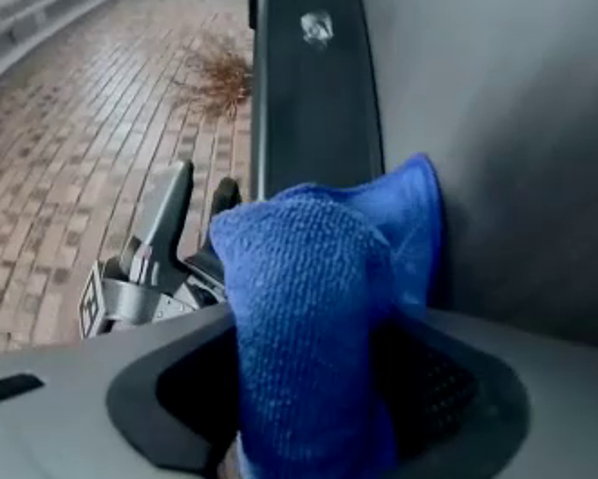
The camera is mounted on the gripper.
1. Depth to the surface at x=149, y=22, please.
around 136.1 centimetres
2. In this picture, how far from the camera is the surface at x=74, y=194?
around 66.0 centimetres
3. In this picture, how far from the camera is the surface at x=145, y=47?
around 114.5 centimetres
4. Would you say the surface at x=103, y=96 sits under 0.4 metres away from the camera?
nope
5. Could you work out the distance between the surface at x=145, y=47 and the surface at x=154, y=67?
around 30.1 centimetres
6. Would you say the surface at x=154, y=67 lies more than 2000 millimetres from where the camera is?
nope
